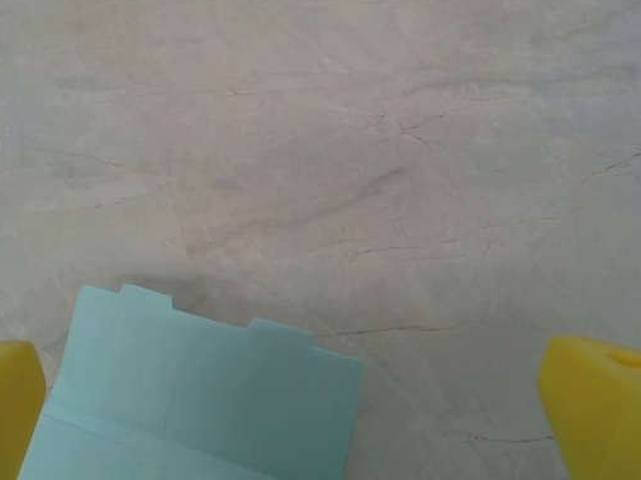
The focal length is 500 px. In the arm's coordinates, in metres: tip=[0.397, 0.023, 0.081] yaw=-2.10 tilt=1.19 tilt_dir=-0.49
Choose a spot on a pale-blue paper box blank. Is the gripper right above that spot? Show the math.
Pale-blue paper box blank: at (165, 391)
Going straight down, the gripper lands at: (309, 451)
Error right in the picture ~ -0.046 m
Error up in the picture ~ 0.019 m
Picture right, in the arm's axes = (cos(yaw), sin(yaw)) = (cos(-2.10), sin(-2.10)) = (-0.505, -0.863)
Picture up, in the arm's axes = (-sin(yaw), cos(yaw)) = (0.863, -0.505)
Move = error right * picture right + error up * picture up = -0.046 * (-0.505, -0.863) + 0.019 * (0.863, -0.505) = (0.040, 0.030) m
Goal = tip + move = (0.397, 0.023) + (0.040, 0.030) = (0.437, 0.053) m
Length of the move = sqrt(0.040**2 + 0.030**2) = 0.050 m
Lined up (within 0.02 m)? 0.050 >= 0.02, so no
